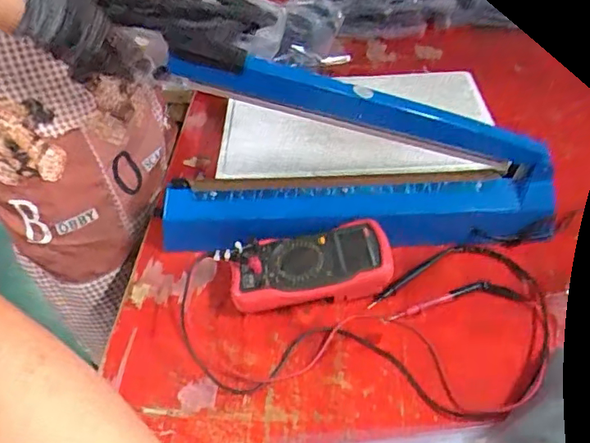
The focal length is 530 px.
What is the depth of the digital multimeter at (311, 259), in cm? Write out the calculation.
Endpoints: (230, 289), (393, 254)
Physical size: about 21.0 cm
Apparent size = sqrt((393 - 230)^2 + (289 - 254)^2) = 167 px
Distance from the camera = focal length * physical size / apparent size = 530 * 21.0 / 167 = 66.6 cm
